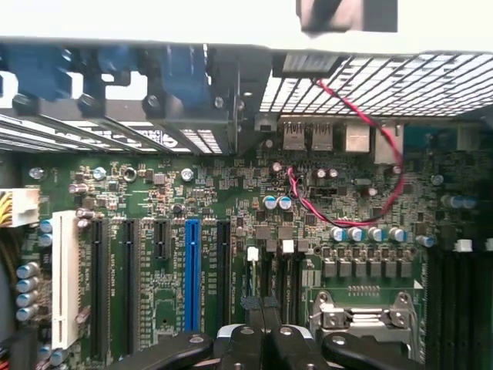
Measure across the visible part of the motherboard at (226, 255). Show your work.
Actual size ≈ 27.5 cm
Opposite edges: (23, 260), (426, 252)
Size in pixels = √((426 - 23)² + (260 - 252)²) = 403 px
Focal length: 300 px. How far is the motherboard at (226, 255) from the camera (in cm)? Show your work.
Depth = focal length · actual size / size in pixels = 300 · 27.5 / 403 = 20.5 cm
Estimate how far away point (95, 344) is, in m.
0.194
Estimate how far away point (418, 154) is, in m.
0.209
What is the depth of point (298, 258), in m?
0.194
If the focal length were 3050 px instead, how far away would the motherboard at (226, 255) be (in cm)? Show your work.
Depth = focal length · actual size / size in pixels = 3050 · 27.5 / 403 = 208.1 cm
